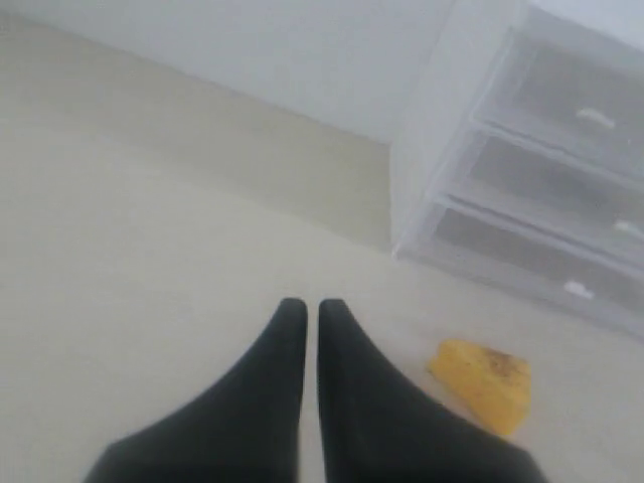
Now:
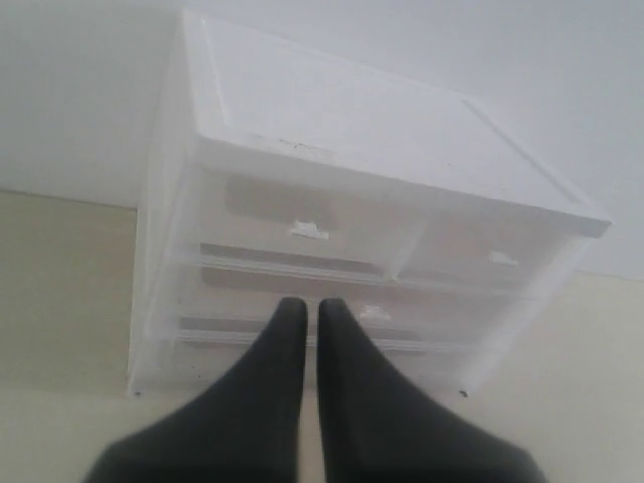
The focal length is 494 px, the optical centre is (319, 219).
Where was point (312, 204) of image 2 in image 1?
[608, 88]
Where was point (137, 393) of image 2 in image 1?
[398, 258]
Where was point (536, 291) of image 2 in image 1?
out of view
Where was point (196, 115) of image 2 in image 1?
out of view
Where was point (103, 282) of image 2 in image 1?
[368, 183]
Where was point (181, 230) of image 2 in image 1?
[487, 98]
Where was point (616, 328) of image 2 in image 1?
out of view
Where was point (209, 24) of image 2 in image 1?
out of view
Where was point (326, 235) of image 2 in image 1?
[612, 124]
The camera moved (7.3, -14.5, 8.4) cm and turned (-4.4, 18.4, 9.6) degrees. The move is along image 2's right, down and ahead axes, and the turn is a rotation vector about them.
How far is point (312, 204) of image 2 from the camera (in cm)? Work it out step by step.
Match in image 1: (608, 88)
Lens distortion: small
With the camera's turn undone = (608, 88) rotated by (4.4, -18.4, -9.6) degrees = (403, 34)
Disparity in y = 34 - 204 = -170 px
Pixels from centre = 34 - 219 = -185 px
Depth = (focal length * move down - pixels from centre * move ahead) / disparity = (494 * (-14.5) - (-185) * 8.4) / (-170) = (-7163 - (-1554)) / (-170) = -5609 / (-170) = 33.0 cm
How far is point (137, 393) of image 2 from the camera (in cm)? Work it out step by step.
Match in image 1: (398, 258)
Lens distortion: small
With the camera's turn undone = (398, 258) rotated by (4.4, -18.4, -9.6) degrees = (241, 220)
Disparity in y = 220 - 393 = -173 px
Pixels from centre = 220 - 219 = 1 px
Depth = (focal length * move down - pixels from centre * move ahead) / disparity = (494 * (-14.5) - 1 * 8.4) / (-173) = (-7163 - 8.4) / (-173) = -7171.4 / (-173) = 41.5 cm
